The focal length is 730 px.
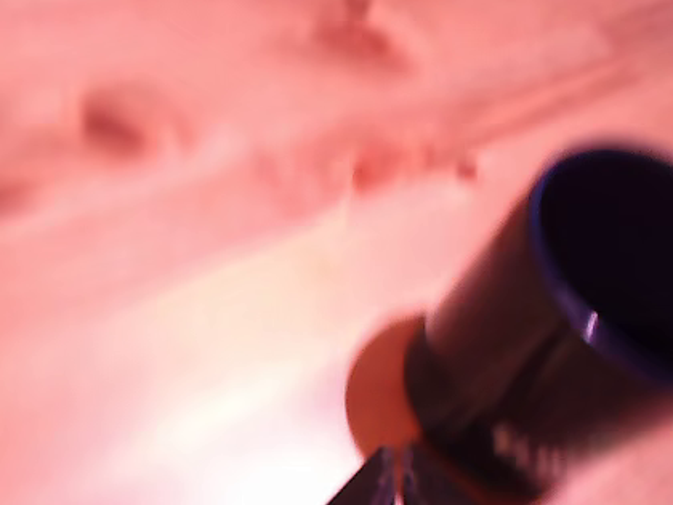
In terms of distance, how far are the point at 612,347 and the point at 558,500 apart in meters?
0.100

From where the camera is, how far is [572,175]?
21.6cm

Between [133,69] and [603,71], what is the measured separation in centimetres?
24.9

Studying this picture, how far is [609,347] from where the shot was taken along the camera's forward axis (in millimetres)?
173

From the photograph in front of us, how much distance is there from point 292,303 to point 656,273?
0.124 metres

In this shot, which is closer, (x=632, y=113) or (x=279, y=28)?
(x=279, y=28)

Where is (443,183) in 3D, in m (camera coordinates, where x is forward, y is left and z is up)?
(0.318, -0.046, 0.030)

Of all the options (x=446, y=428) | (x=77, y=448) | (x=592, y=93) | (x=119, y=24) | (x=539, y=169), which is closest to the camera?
(x=77, y=448)

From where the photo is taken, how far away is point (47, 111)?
27.7 centimetres

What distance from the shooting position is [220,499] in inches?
8.50

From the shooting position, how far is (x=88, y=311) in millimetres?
238

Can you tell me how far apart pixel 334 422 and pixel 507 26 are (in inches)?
9.99

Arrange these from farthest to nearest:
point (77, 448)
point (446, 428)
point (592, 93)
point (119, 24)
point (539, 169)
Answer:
point (592, 93)
point (539, 169)
point (119, 24)
point (446, 428)
point (77, 448)

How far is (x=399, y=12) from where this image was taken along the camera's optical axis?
375mm

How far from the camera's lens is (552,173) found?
19.9 centimetres

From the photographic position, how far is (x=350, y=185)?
11.87 inches

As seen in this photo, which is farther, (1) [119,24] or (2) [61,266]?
(1) [119,24]

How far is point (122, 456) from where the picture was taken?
21.5 centimetres

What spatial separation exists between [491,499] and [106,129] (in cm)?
19.4

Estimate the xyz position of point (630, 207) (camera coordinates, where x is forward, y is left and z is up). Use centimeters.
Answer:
(23.1, -9.3, 1.4)

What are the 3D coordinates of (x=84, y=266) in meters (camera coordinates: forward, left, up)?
(0.246, 0.084, -0.005)

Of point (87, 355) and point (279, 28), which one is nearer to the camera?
point (87, 355)

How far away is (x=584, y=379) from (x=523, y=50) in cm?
25.2
